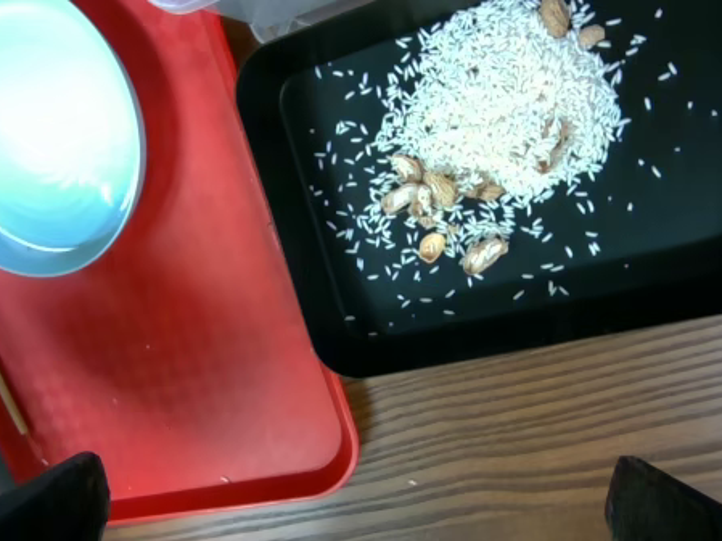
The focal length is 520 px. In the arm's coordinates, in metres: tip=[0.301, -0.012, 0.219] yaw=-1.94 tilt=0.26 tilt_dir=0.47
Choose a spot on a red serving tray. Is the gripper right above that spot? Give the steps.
Red serving tray: at (166, 375)
Spot straight below the gripper: (432, 252)
Offset right in the picture ~ -0.188 m
Offset up in the picture ~ -0.101 m
Picture right, in the arm's axes = (cos(yaw), sin(yaw)) = (cos(-1.94), sin(-1.94)) = (-0.361, -0.933)
Picture up, in the arm's axes = (-sin(yaw), cos(yaw)) = (0.933, -0.361)
Move = offset right * picture right + offset up * picture up = -0.188 * (-0.361, -0.933) + (-0.101) * (0.933, -0.361) = (-0.026, 0.212) m
Target = tip + move = (0.301, -0.012) + (-0.026, 0.212) = (0.275, 0.200) m
Distance to move = sqrt((-0.026)**2 + 0.212**2) = 0.214 m
Lined up (within 0.02 m)? 0.214 >= 0.02, so no
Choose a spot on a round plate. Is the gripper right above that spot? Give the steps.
Round plate: at (16, 113)
Spot straight below the gripper: (432, 252)
Offset right in the picture ~ -0.277 m
Offset up in the picture ~ 0.081 m
Picture right, in the arm's axes = (cos(yaw), sin(yaw)) = (cos(-1.94), sin(-1.94)) = (-0.361, -0.933)
Picture up, in the arm's axes = (-sin(yaw), cos(yaw)) = (0.933, -0.361)
Move = offset right * picture right + offset up * picture up = -0.277 * (-0.361, -0.933) + 0.081 * (0.933, -0.361) = (0.176, 0.229) m
Target = tip + move = (0.301, -0.012) + (0.176, 0.229) = (0.477, 0.217) m
Distance to move = sqrt(0.176**2 + 0.229**2) = 0.289 m
Lined up (within 0.02 m)? 0.289 >= 0.02, so no
